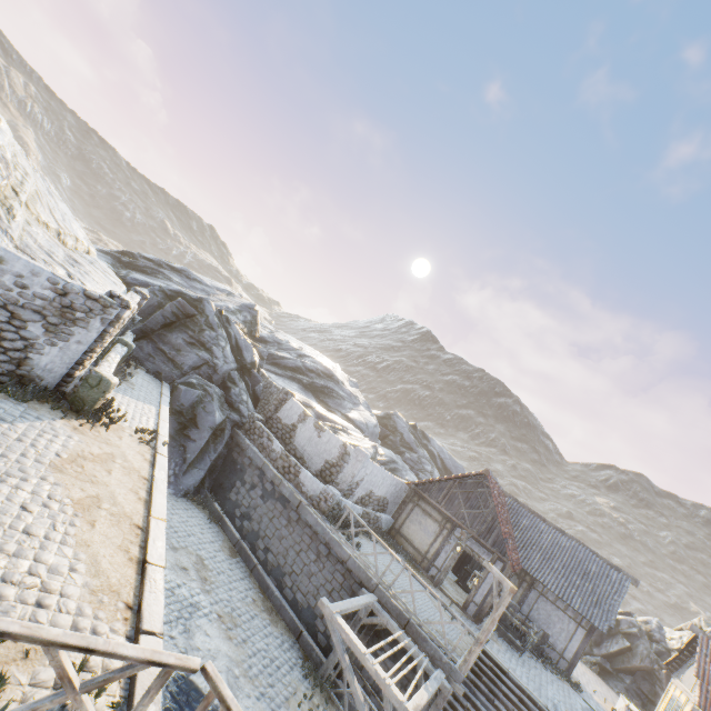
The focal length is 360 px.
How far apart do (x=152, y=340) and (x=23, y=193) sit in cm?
781

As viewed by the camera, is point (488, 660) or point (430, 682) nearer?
point (430, 682)

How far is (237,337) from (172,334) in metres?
3.56

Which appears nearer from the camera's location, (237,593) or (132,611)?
(132,611)

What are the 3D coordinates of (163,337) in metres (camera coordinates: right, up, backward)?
(-10.28, 0.98, -19.08)

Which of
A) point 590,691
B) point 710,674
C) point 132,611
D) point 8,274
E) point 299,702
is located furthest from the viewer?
point 590,691

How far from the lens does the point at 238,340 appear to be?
70.2 ft

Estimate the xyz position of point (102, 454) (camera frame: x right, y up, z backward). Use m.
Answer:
(-6.20, -2.44, -8.72)

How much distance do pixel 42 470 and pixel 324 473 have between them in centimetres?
1156

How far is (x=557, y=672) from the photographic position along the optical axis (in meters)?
17.1

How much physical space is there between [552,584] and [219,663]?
17.4 m

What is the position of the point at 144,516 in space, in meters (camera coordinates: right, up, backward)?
(-4.56, -3.48, -7.71)

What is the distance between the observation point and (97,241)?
71.5 m

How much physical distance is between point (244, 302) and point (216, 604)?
71.0 ft

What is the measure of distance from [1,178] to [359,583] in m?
19.6

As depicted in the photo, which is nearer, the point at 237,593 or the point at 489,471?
the point at 237,593

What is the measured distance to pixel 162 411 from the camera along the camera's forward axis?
13.7m

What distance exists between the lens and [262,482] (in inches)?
663

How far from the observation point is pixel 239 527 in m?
15.9

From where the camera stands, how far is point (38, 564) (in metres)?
5.18

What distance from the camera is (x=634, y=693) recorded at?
72.7 ft

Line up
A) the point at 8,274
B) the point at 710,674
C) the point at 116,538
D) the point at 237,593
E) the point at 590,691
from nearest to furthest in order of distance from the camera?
1. the point at 116,538
2. the point at 8,274
3. the point at 237,593
4. the point at 710,674
5. the point at 590,691

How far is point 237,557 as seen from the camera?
48.8 feet
